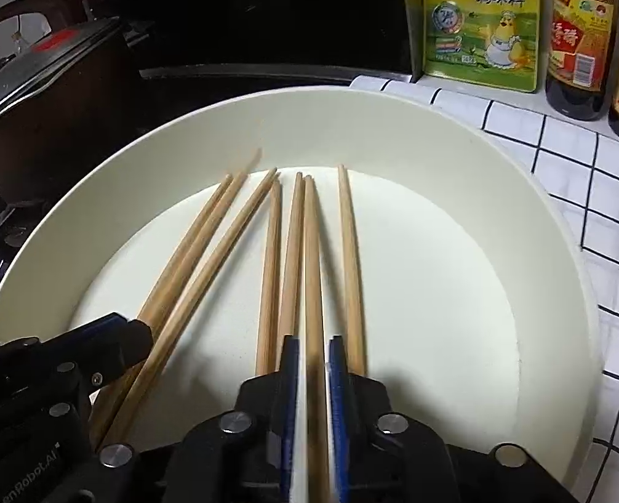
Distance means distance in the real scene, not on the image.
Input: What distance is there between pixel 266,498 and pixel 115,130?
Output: 29.9 cm
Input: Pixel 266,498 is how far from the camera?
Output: 6.2 cm
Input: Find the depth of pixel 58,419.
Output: 7.5 cm
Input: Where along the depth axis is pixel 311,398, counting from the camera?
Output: 15.3 cm
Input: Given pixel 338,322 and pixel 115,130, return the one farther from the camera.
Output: pixel 115,130
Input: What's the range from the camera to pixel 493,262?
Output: 17.5 cm
